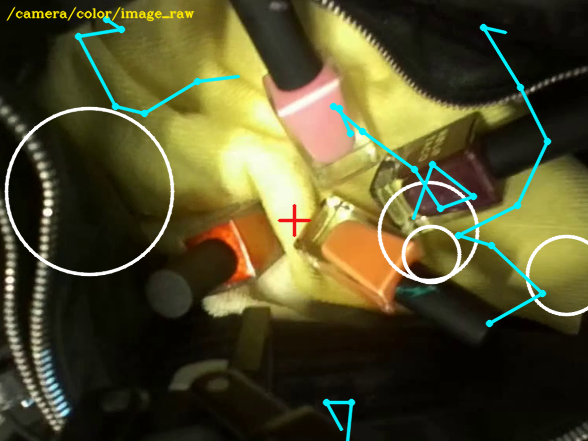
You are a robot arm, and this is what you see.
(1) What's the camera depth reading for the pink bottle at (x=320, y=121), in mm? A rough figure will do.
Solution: 201
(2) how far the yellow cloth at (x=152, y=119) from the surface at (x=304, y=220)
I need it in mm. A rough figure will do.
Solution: 69
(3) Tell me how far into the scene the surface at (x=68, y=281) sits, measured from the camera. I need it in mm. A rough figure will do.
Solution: 157
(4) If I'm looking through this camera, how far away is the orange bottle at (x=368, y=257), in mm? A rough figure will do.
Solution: 215
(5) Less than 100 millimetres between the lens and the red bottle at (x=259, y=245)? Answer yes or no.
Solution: no
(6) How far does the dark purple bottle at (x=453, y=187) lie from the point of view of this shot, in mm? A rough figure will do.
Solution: 197
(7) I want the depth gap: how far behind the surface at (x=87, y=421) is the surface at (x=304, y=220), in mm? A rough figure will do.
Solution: 130
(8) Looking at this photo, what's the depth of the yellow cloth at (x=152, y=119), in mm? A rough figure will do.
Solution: 213
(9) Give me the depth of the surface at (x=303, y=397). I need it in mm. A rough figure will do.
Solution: 186
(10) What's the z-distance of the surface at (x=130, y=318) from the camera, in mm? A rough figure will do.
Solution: 196
